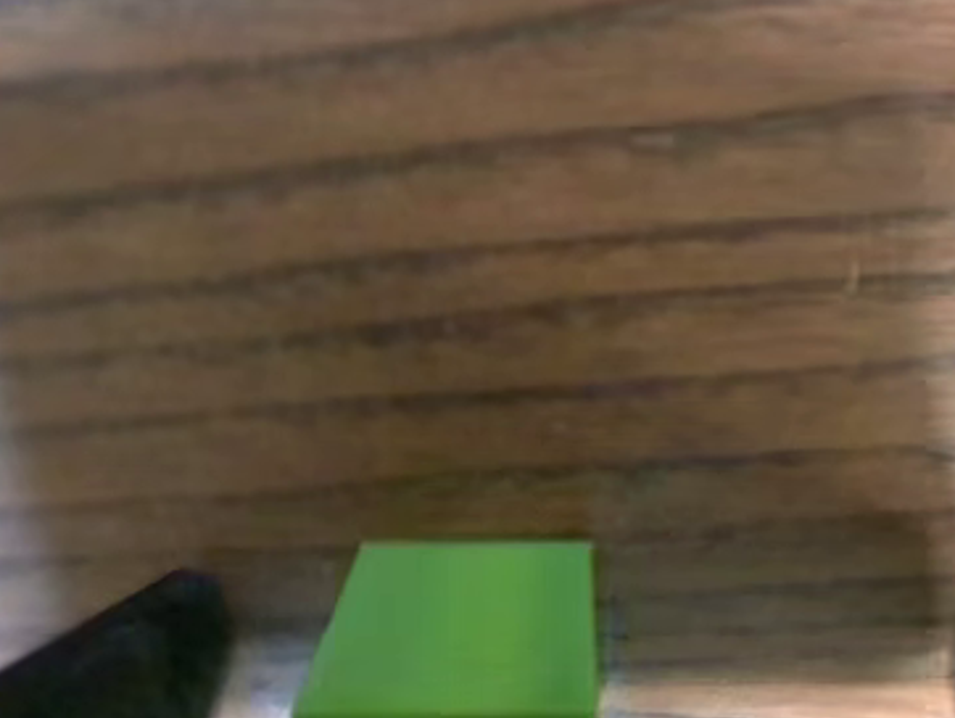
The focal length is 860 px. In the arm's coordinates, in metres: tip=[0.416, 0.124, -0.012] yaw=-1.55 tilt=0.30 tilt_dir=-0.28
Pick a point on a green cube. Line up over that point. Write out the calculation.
Green cube: at (449, 677)
Going straight down, the gripper lands at: (592, 613)
Gap right in the image ≈ -0.013 m
Gap up in the image ≈ 0.008 m (measured in the arm's xy plane; from this camera angle, the point appears below the landing spot)
Image right, in the arm's axes = (cos(yaw), sin(yaw)) = (cos(-1.55), sin(-1.55)) = (0.021, -1.000)
Image up, in the arm's axes = (-sin(yaw), cos(yaw)) = (1.000, 0.021)
Move = gap right × image right + gap up × image up = -0.013 × (0.021, -1.000) + 0.008 × (1.000, 0.021) = (0.008, 0.013) m
Goal = tip + move = (0.416, 0.124) + (0.008, 0.013) = (0.424, 0.137) m
Distance to move = √(0.008² + 0.013²) = 0.015 m
Already lined up (within 0.02 m)? 0.015 < 0.02, so yes
